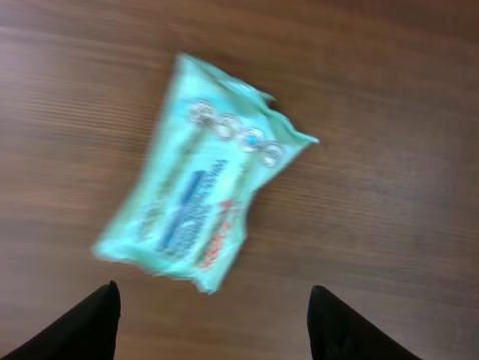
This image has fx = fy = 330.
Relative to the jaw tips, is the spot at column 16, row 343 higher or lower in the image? lower
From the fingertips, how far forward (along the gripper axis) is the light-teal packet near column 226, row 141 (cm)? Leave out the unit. 9.6
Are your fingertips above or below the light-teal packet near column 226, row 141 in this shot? below
